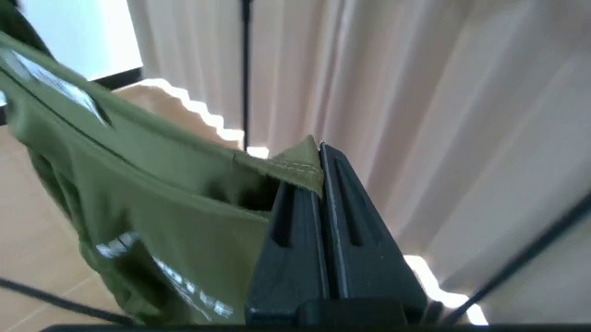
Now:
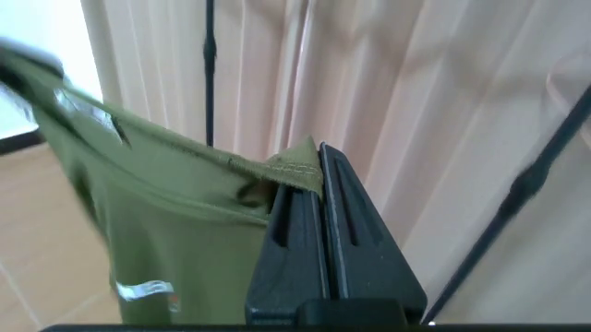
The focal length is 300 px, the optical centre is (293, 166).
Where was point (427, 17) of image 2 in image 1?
out of view
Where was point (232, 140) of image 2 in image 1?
[269, 95]
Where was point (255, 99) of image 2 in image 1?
[295, 50]
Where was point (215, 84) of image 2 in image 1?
[252, 33]
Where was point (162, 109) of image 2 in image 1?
[197, 61]
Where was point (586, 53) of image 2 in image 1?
out of view
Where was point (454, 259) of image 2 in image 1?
[505, 232]
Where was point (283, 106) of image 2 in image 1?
[325, 58]
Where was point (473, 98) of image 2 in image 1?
[561, 48]
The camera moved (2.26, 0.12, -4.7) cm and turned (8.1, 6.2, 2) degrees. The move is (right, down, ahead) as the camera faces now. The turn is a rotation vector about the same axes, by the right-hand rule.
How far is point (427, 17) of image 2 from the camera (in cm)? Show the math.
In image 1: out of view, so can't triangulate
Depth by eye ≈ 64.7 cm
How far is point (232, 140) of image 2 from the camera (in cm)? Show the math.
In image 1: (269, 95)
Lens distortion: small
Corrected for the turn = (269, 95) rotated by (-8.1, -6.2, -2) degrees = (235, 139)
Parallax in x = 235 - 232 = 3 px, too small to triangulate
Depth by eye ≈ 123.0 cm
